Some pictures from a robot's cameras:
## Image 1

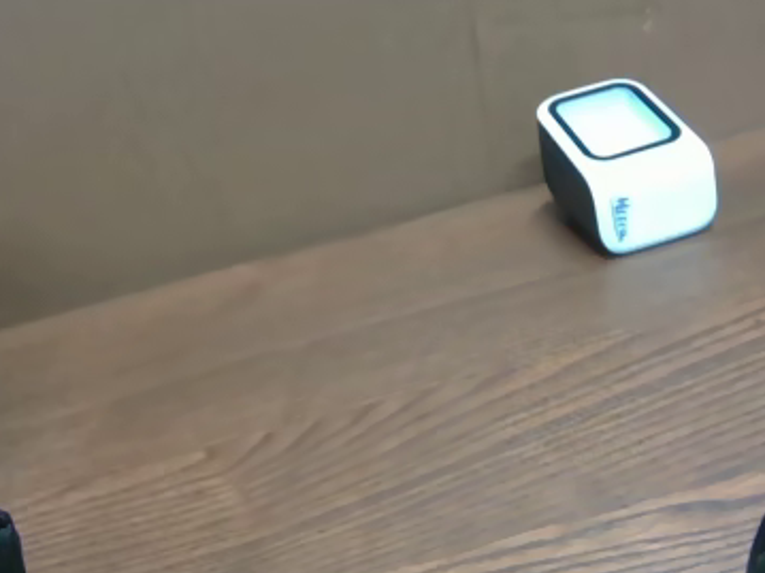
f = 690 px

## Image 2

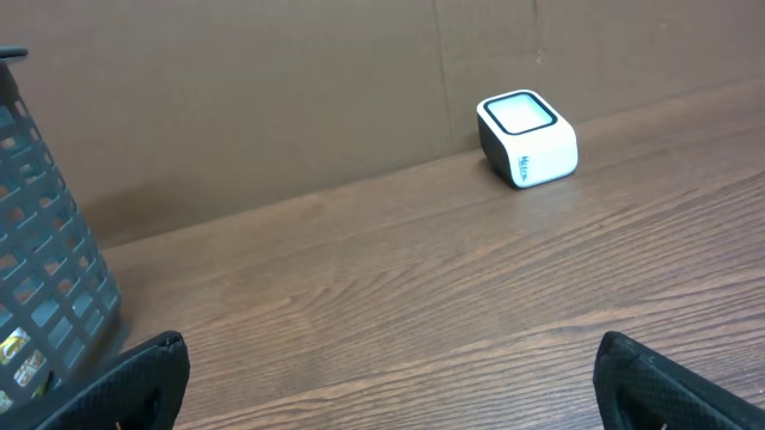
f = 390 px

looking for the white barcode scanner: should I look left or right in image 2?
right

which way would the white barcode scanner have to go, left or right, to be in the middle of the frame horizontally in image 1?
left

